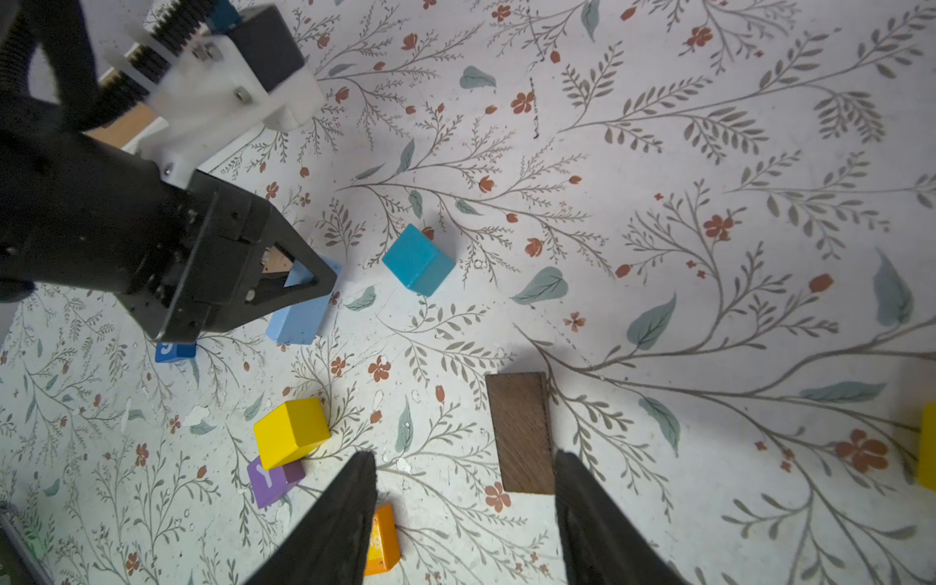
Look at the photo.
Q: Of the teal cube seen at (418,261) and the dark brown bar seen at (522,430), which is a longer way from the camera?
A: The teal cube
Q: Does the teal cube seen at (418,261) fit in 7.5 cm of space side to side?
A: Yes
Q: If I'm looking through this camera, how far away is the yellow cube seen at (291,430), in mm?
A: 205 mm
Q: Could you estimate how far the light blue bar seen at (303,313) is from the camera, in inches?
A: 8.9 in
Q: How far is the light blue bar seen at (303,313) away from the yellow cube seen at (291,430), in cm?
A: 7.0 cm
